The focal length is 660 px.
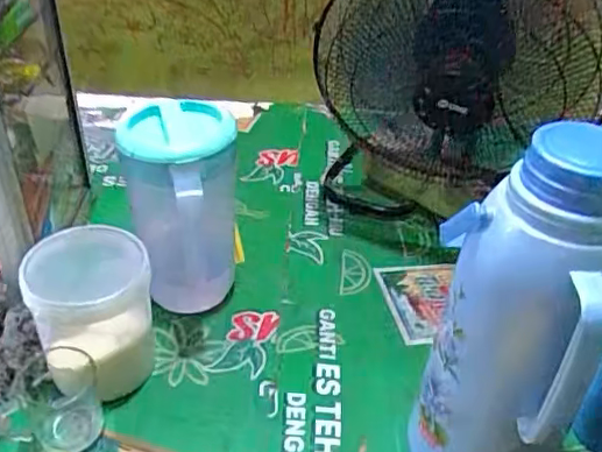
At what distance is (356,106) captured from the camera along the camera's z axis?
0.886 metres

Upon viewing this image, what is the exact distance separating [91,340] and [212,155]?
0.224 metres

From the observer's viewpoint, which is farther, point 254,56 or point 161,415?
point 254,56

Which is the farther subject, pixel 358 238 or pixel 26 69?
pixel 358 238

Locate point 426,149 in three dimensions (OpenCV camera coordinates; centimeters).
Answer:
(17.1, -10.3, 90.3)

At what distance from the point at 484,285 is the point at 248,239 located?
44.6 centimetres

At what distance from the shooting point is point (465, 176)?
0.901 meters

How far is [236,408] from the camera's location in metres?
0.696

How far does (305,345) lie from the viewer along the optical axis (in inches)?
30.16

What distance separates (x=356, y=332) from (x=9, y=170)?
42.8cm

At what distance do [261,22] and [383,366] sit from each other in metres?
1.279

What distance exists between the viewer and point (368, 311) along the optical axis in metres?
0.819

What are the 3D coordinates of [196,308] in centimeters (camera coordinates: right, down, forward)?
(-12.7, 9.9, 79.8)

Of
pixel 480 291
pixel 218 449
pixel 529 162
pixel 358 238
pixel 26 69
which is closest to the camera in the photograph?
pixel 529 162

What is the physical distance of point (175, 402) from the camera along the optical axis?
70.1 centimetres

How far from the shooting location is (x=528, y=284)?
1.596 ft

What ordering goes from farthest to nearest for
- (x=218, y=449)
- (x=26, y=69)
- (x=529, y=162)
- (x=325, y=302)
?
(x=325, y=302)
(x=26, y=69)
(x=218, y=449)
(x=529, y=162)

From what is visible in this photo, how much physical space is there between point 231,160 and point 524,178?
33.6 cm

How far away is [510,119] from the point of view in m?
0.836

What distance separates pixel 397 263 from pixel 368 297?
0.080 metres

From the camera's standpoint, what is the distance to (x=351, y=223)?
0.950m

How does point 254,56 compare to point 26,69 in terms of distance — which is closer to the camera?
point 26,69

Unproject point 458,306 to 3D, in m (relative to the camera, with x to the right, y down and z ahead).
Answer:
(0.125, 0.064, 0.531)
